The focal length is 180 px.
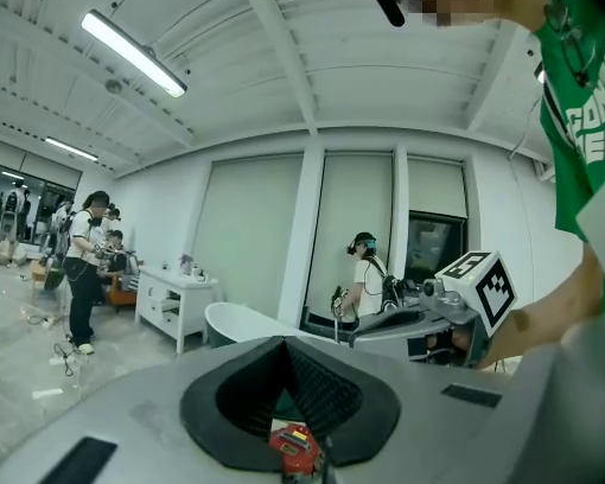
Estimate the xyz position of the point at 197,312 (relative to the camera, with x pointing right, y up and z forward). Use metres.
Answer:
(-1.121, -0.768, 1.659)

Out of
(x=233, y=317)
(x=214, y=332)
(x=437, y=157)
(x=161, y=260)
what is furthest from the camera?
(x=161, y=260)

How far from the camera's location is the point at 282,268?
195.4 cm

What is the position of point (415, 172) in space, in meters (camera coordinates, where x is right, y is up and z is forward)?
(1.285, 0.779, 1.817)

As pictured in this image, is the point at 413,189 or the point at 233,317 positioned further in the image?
the point at 413,189

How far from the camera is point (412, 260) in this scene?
5.751 ft

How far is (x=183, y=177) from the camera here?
2422 millimetres

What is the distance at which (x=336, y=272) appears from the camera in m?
1.84

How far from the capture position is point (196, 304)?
163.7 centimetres

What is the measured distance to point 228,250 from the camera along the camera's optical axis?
7.067 feet

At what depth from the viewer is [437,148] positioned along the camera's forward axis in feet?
5.32

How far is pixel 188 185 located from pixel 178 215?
48.3cm

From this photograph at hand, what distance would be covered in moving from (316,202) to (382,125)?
3.606 ft

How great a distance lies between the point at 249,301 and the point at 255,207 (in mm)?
1168

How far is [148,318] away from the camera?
1.56 meters

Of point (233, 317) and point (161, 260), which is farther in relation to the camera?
point (161, 260)

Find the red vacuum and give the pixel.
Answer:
[294, 444]

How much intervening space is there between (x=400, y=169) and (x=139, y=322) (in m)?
3.56
